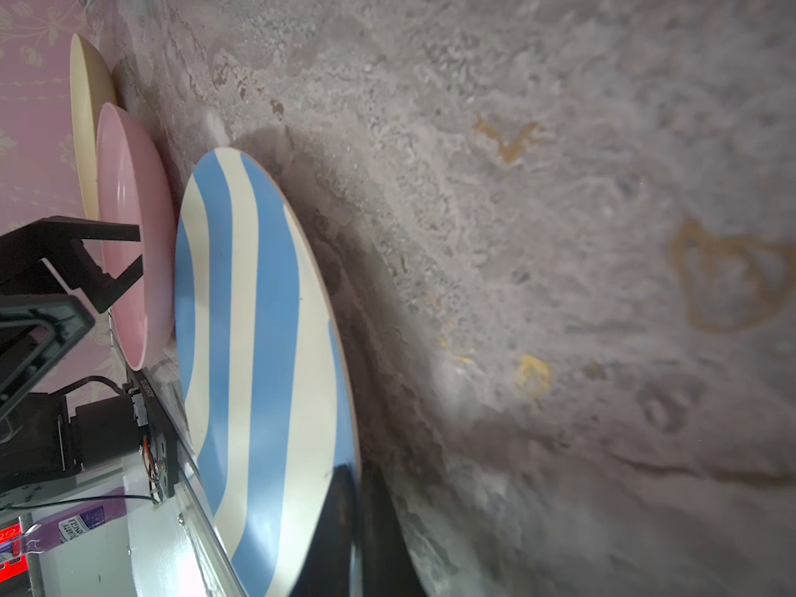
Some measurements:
If this photo were rotated 180 degrees, which side would the yellow plate near <91, 83> be on, right or left?
1. right
2. left

1.

If you had to point to where the pink plate near <150, 295> isn't, would you point left or right of centre?
1. left
2. right

2.

A crop window starts centred on the image; to bring it closer to the yellow plate near <91, 83>, should it slide right or left?
1. left
2. right

1.

